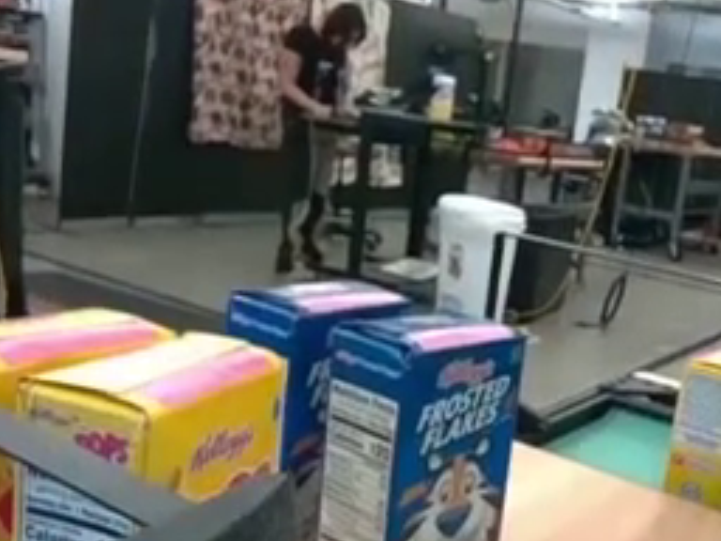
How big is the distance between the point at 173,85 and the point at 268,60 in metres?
0.509

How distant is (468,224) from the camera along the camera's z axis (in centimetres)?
350.8

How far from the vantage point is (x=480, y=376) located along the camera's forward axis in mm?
361

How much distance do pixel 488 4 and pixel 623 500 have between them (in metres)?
4.559

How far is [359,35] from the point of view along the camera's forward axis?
12.468 feet

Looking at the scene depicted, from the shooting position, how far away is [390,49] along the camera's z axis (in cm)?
381.6

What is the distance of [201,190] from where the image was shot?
16.446 feet

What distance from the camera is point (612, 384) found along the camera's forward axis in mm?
839

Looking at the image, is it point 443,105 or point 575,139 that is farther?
point 575,139

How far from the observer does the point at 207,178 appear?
502.7cm

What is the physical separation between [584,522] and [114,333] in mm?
284

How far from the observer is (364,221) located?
3837 millimetres

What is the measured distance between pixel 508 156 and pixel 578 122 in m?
0.772

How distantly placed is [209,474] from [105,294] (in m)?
3.369

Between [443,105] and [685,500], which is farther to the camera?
[443,105]

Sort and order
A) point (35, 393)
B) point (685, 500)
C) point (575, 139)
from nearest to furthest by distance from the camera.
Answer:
point (35, 393), point (685, 500), point (575, 139)

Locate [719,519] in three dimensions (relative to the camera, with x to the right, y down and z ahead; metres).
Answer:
(0.206, 0.144, 0.492)

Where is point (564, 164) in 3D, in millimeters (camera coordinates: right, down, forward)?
(954, -498, 4238)

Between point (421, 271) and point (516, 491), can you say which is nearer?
point (516, 491)

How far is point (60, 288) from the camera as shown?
11.764ft

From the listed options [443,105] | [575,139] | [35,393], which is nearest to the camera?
[35,393]

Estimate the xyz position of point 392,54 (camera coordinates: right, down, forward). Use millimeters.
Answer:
(147, -862, 3820)

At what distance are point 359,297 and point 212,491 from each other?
0.142 m
